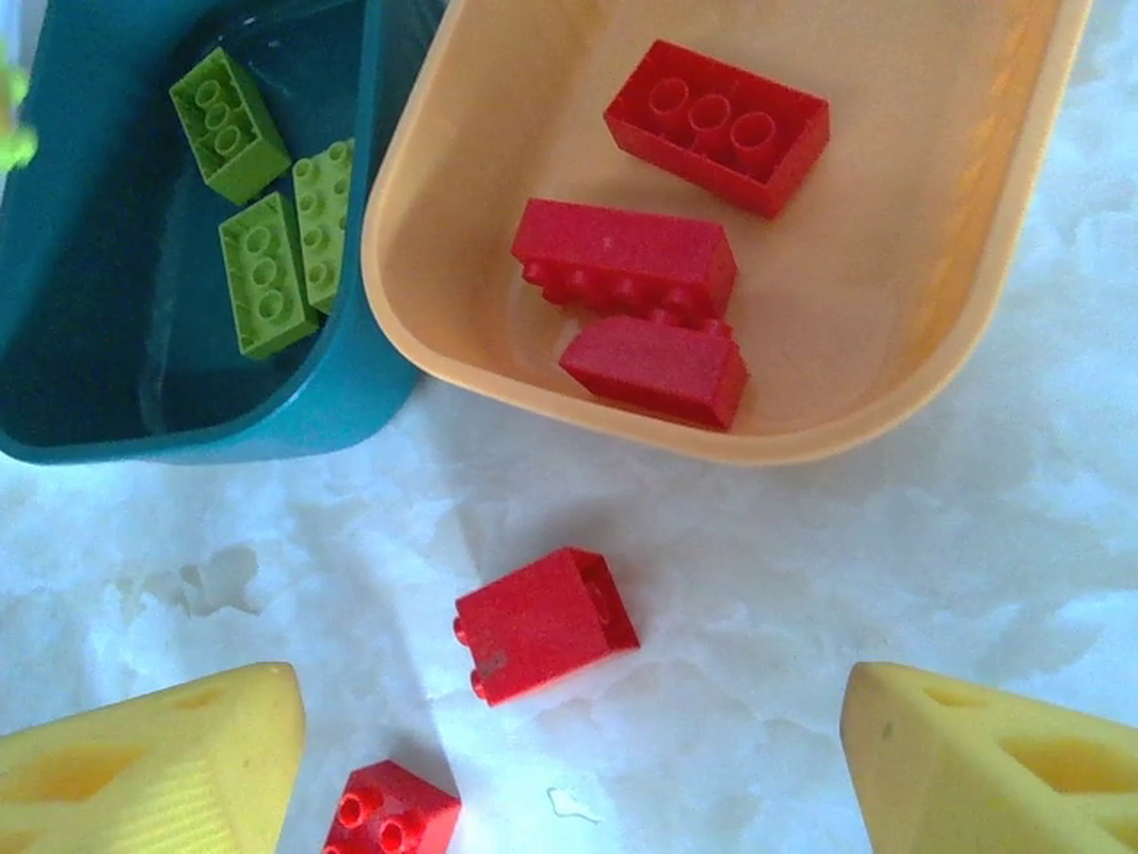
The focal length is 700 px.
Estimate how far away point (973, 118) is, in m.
0.207
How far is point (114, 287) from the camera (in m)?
0.294
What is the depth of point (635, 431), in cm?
15.8
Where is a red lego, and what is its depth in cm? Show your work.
Position in the image: (740, 134)
Endpoints: (628, 79), (809, 166)
Apparent size = sqrt((809 - 628)^2 + (166 - 79)^2) = 201 px
Real size ≈ 6.5 cm
Distance from the camera = focal length * real size / apparent size = 700 * 6.5 / 201 = 22.6 cm
